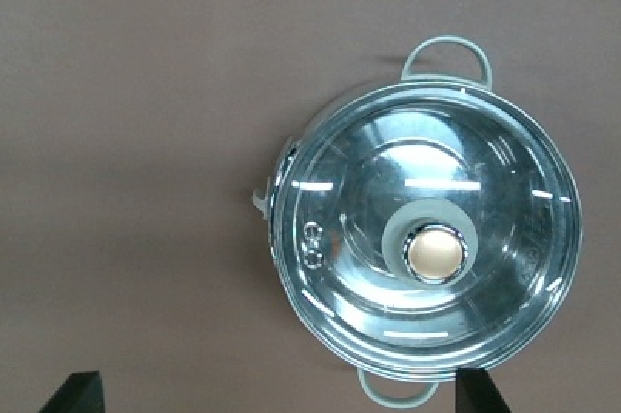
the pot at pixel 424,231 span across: 10 inches
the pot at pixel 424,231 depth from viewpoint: 17 inches
